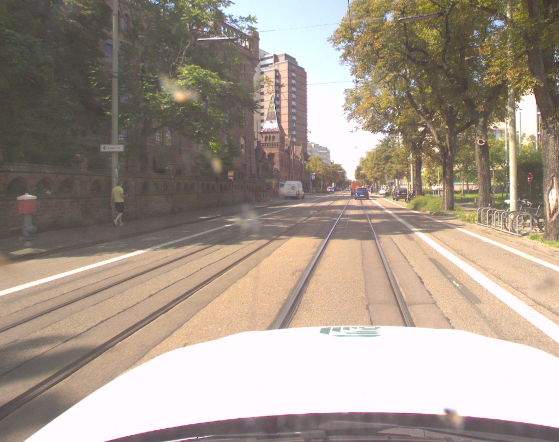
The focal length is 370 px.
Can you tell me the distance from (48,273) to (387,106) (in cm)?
2185

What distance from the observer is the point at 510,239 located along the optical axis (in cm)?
1016

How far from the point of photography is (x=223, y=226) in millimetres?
16052

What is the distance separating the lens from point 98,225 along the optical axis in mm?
16481

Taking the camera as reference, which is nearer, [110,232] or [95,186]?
[110,232]

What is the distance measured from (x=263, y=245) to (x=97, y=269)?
3.78 metres

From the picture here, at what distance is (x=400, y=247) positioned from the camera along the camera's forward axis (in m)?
9.09

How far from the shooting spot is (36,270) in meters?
8.47

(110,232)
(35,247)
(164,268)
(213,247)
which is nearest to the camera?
(164,268)

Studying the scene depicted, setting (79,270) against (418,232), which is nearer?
(79,270)

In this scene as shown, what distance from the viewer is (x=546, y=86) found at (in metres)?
8.44

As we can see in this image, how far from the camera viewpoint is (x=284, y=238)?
11623mm

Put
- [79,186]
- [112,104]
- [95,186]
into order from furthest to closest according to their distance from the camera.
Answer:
[112,104] > [95,186] > [79,186]

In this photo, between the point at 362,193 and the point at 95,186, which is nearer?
the point at 95,186

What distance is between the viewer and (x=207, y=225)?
1713cm

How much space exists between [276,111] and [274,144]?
6.72 metres

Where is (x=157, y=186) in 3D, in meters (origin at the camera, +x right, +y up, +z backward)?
(-6.24, 1.86, -21.38)

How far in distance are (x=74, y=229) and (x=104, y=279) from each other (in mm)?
8987

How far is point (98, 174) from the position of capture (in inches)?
660

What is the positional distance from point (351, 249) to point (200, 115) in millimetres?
17032

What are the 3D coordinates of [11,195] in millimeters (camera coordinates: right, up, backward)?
(-7976, 867, -13106)

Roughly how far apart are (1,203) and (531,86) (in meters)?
15.2

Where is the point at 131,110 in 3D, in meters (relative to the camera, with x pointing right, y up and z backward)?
(-8.05, 6.17, -22.32)
